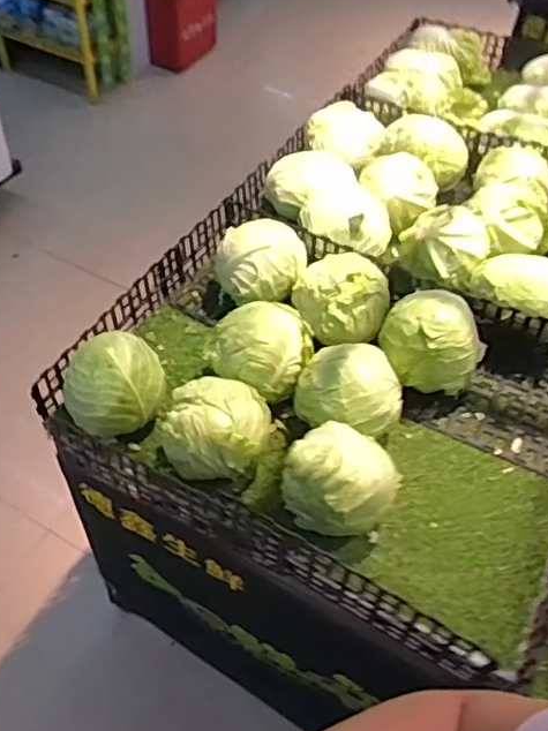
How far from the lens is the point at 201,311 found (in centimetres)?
111.5

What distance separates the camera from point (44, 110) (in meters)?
2.60

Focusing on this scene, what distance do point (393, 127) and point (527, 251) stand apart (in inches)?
13.28

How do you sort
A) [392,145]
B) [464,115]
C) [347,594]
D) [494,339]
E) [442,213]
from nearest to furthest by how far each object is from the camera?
[347,594] → [494,339] → [442,213] → [392,145] → [464,115]

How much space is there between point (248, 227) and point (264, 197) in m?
0.19

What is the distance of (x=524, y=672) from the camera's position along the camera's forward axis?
74.4 centimetres

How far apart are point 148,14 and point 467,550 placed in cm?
237.8

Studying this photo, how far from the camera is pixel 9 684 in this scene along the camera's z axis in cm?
142.1

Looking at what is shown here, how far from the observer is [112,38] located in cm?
246.0

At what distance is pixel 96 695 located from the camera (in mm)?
1471

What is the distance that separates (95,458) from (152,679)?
832 millimetres

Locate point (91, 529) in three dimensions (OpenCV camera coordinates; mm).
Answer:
(-325, 293, 1196)

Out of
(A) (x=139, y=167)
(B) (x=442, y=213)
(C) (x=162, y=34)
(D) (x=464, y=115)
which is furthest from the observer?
(C) (x=162, y=34)

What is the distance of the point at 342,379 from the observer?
0.88 metres

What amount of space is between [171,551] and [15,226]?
1607 millimetres

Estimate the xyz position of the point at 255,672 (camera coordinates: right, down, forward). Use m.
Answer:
(-0.035, 0.573, 1.267)

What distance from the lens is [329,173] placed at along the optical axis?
117.2cm

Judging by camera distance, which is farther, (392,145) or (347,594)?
(392,145)

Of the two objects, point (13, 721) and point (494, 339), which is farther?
point (13, 721)

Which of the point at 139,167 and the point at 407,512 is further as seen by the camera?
the point at 139,167

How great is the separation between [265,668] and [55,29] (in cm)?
230.7

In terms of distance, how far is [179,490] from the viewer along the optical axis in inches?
32.97

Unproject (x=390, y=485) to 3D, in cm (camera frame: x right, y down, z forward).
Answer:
(13.6, 14.1, 79.4)
